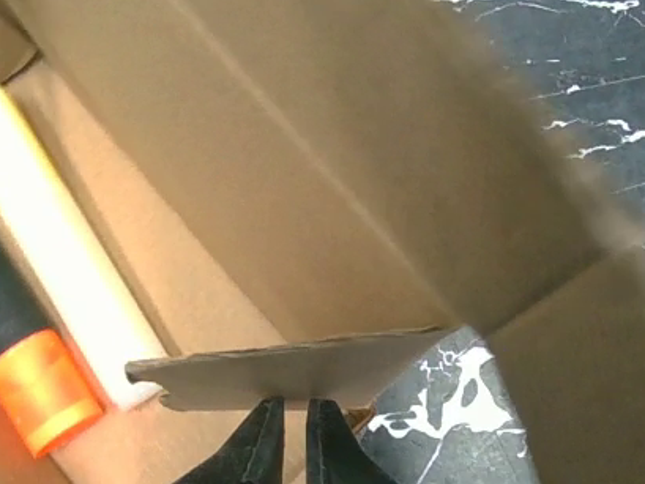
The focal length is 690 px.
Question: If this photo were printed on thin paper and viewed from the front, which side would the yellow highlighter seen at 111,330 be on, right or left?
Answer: left

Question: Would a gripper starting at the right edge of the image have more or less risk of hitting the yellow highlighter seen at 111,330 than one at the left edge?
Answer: less

